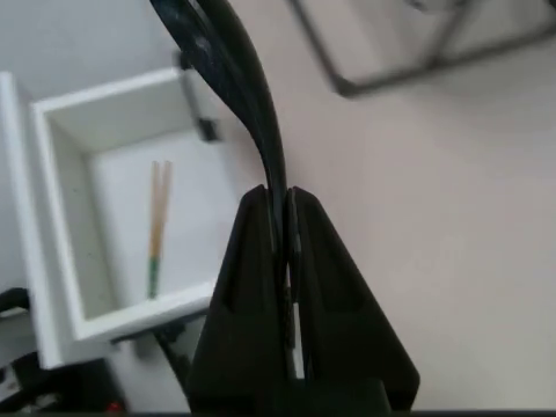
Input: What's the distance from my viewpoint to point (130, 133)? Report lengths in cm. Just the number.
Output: 60.4
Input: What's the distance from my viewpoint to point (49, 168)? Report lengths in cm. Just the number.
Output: 46.4
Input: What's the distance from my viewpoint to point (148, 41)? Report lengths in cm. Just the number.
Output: 105.3
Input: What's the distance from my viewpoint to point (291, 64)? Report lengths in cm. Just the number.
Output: 20.4
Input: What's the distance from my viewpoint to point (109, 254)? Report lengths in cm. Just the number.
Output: 57.4
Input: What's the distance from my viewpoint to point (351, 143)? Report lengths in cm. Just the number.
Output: 19.4
